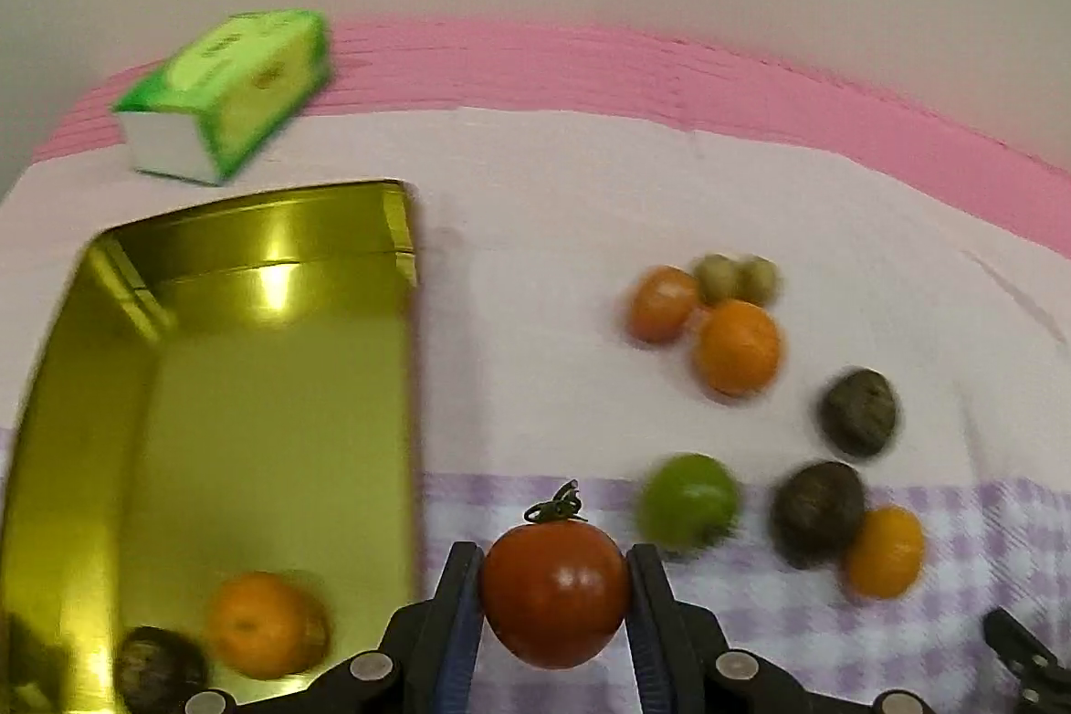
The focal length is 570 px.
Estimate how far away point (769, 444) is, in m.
0.240
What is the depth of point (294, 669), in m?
0.163
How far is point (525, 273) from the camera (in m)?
0.269
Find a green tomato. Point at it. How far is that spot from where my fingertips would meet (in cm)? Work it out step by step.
Where the fingertips would meet: at (554, 564), depth ≈ 13.1 cm
Green tomato: at (689, 501), depth ≈ 19.0 cm
Ahead = object depth − fingertip depth = 19.0 − 13.1 = 5.9 cm
Right of the fingertips ≈ 4.6 cm
Down from the fingertips ≈ -0.6 cm
Distance = √(ahead² + right² + down²) = √(5.9² + 4.6² + (-0.6)²) = 7.5 cm
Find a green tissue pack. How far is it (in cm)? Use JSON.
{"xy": [231, 89], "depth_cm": 25.1}
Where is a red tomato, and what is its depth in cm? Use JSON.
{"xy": [555, 595], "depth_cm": 10.3}
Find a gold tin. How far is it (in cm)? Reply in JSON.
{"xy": [103, 362], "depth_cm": 21.5}
